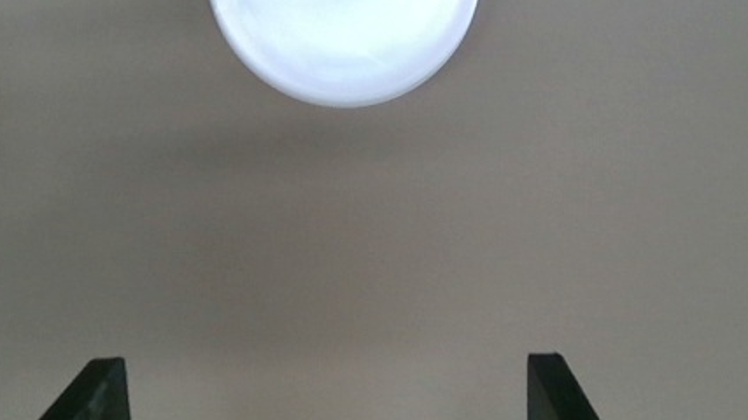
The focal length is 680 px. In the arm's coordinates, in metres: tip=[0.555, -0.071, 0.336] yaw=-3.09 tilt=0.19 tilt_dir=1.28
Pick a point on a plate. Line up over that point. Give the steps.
Plate: pixel (345, 41)
Where the gripper would land: (380, 70)
Offset right in the image ≈ -0.024 m
Offset up in the image ≈ 0.020 m
Image right, in the arm's axes = (cos(yaw), sin(yaw)) = (cos(-3.09), sin(-3.09)) = (-0.999, -0.052)
Image up, in the arm's axes = (-sin(yaw), cos(yaw)) = (0.052, -0.999)
Move = offset right × image right + offset up × image up = -0.024 × (-0.999, -0.052) + 0.020 × (0.052, -0.999) = (0.025, -0.019) m
Target = tip + move = (0.555, -0.071) + (0.025, -0.019) = (0.580, -0.090) m
Distance to move = √(0.025² + (-0.019)²) = 0.031 m
Lined up already (within 0.02 m)? 0.031 ≥ 0.02, so no
